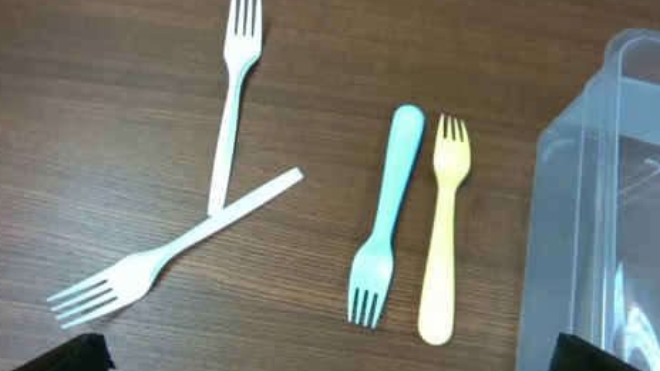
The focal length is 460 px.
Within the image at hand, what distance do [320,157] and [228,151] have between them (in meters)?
0.063

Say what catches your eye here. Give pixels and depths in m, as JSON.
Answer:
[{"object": "yellow fork", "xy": [441, 228], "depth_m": 0.307}]

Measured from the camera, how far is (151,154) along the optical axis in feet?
1.027

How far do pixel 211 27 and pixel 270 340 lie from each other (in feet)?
0.762

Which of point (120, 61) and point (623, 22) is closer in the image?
point (120, 61)

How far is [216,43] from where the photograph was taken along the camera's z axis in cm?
34.7

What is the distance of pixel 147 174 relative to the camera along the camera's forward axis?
1.010 ft

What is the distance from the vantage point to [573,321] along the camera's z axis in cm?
23.1

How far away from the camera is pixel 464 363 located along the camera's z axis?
0.922 ft

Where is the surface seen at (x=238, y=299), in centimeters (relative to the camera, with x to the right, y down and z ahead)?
(-5.7, 7.0, 28.4)

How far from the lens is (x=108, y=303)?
0.277 metres

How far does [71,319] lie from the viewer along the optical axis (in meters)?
0.273

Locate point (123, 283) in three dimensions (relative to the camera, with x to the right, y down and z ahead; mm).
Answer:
(-126, 60, 279)

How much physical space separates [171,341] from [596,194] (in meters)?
0.248

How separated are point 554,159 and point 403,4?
0.170m

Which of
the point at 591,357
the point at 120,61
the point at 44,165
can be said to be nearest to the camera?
the point at 591,357

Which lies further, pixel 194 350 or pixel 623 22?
pixel 623 22

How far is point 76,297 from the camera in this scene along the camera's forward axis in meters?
0.277
